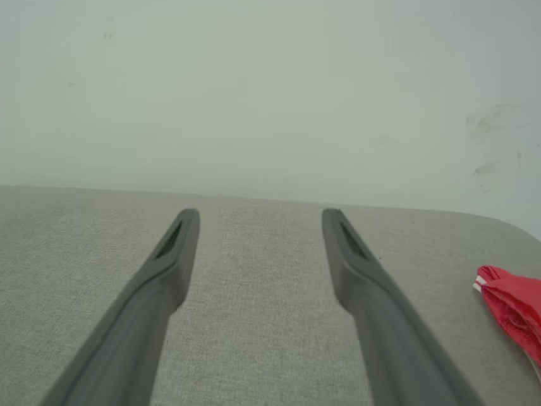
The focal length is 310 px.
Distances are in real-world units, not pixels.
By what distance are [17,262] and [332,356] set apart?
0.336 m

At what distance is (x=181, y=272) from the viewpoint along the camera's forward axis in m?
0.085

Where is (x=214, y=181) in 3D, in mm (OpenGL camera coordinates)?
(-126, 51, -684)

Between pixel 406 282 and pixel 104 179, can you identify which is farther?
pixel 104 179

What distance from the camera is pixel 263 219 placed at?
42.4cm

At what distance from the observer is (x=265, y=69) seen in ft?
1.889

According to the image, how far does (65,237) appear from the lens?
36.6 centimetres

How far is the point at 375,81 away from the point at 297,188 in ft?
0.838

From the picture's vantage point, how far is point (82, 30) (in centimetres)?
57.7

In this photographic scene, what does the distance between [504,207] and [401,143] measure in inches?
10.41

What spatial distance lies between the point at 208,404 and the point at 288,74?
53.5 centimetres

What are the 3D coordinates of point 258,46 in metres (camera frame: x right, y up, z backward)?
(-0.023, 0.290, -0.559)

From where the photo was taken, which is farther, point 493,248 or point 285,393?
point 493,248

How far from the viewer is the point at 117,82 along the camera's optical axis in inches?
24.14

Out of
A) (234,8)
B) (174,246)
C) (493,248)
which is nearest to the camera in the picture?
(174,246)

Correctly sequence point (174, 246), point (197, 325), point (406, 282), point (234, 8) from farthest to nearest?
point (234, 8) → point (406, 282) → point (197, 325) → point (174, 246)

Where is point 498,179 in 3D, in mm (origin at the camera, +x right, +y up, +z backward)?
(456, 47, -625)

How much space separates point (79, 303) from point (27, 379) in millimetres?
73

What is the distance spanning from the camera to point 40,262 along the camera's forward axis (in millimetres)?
319

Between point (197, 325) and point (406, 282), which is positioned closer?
point (197, 325)

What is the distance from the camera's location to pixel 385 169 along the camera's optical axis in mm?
637

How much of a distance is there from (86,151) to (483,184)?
2.829 ft

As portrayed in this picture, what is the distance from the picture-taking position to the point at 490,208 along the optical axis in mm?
651
